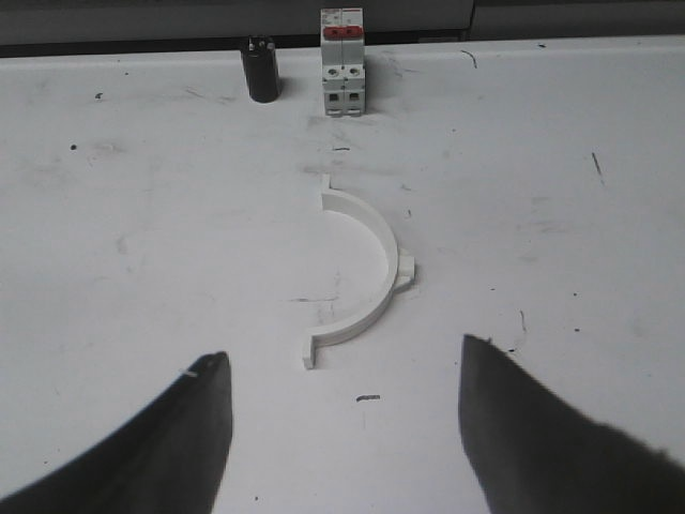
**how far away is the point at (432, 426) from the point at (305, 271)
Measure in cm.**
They're about 13.9 cm apart.

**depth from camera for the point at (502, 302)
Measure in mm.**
About 369 mm.

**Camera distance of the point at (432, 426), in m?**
0.326 m.

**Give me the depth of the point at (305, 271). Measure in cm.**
Maybe 39.0 cm.

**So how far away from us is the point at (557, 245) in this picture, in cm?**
It's 39.3 cm away.

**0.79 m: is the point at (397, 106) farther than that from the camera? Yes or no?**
no

